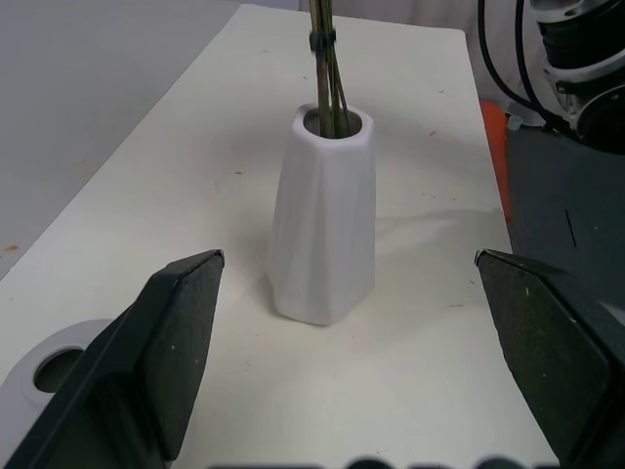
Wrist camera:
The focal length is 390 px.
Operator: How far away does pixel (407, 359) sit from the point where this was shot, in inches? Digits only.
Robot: 10
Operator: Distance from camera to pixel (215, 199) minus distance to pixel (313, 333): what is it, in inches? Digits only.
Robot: 3
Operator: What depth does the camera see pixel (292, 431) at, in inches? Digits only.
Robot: 9
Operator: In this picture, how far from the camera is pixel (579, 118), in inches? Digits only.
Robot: 12
